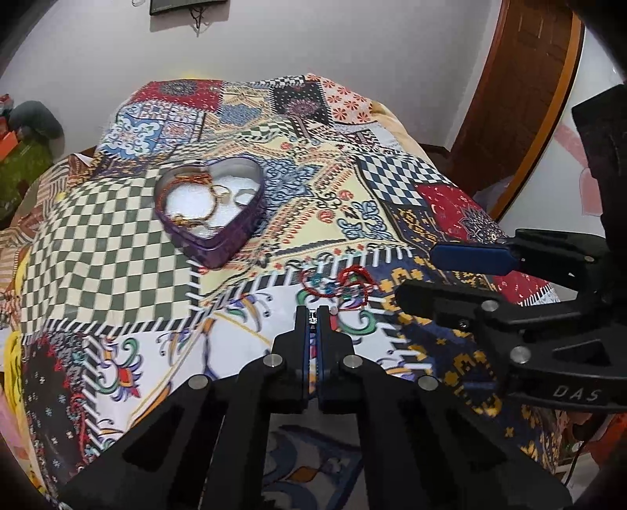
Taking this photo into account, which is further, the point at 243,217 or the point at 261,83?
the point at 261,83

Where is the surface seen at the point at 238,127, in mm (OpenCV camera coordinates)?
(-163, -270, 451)

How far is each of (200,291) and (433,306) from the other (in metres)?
0.150

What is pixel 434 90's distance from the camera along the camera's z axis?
1389mm

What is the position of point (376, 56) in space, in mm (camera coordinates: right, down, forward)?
(391, -1239, 1112)

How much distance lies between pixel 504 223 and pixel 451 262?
1236mm

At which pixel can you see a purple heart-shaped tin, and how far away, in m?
[219,238], 0.159 m

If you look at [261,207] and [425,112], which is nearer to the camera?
[261,207]

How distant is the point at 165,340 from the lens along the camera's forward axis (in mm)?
128

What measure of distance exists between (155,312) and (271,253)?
9.6 centimetres

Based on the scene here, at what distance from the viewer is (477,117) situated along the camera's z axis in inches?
54.73

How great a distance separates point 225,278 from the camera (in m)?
0.164

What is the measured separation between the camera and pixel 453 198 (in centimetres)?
30.0

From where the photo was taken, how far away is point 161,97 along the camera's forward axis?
1.295 feet

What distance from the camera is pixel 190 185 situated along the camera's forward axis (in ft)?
0.645

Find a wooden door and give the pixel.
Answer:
(520,98)

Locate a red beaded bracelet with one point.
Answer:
(344, 283)

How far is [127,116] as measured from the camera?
1.057 ft

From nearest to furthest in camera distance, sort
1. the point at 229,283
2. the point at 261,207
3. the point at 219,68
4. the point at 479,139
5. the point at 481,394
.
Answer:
the point at 481,394 < the point at 229,283 < the point at 261,207 < the point at 219,68 < the point at 479,139

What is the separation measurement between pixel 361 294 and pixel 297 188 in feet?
0.380
